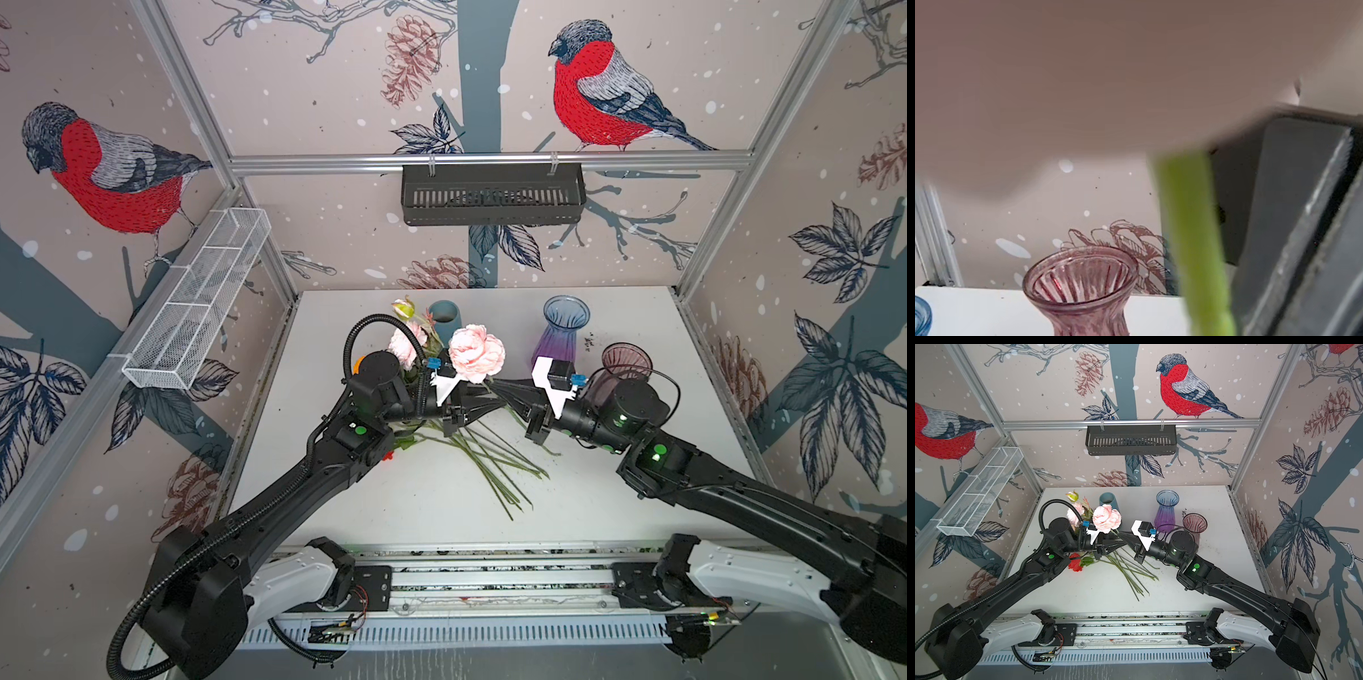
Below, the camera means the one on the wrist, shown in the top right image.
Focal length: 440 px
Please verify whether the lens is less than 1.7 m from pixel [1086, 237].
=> yes
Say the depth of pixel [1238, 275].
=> 0.070 m
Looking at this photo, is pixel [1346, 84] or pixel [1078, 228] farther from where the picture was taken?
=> pixel [1078, 228]
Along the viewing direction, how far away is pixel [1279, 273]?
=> 0.069 m
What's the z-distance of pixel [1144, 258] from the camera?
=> 0.779 m
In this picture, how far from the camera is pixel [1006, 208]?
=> 0.813 m
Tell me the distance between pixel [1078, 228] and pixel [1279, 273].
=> 0.736 m
